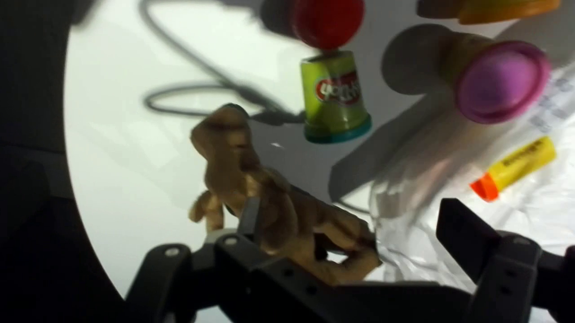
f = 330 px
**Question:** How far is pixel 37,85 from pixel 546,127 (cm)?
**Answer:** Approx. 136.8 cm

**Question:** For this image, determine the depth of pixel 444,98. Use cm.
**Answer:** Approx. 26.4 cm

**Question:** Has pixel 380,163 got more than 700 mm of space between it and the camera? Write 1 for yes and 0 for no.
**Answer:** 0

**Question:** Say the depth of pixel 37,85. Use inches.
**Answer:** Approx. 43.5 in

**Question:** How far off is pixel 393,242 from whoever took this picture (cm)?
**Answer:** Approx. 28.5 cm

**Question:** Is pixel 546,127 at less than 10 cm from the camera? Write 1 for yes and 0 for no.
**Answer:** 0

